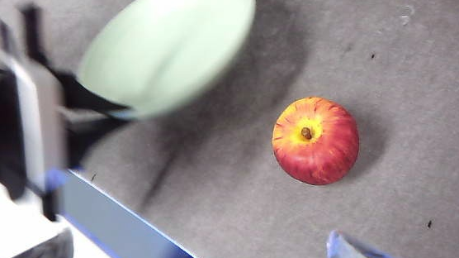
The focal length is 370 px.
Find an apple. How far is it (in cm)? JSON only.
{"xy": [315, 140], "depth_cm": 29.5}
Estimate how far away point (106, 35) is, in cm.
44.7
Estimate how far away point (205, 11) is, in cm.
41.1
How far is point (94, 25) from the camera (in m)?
0.535
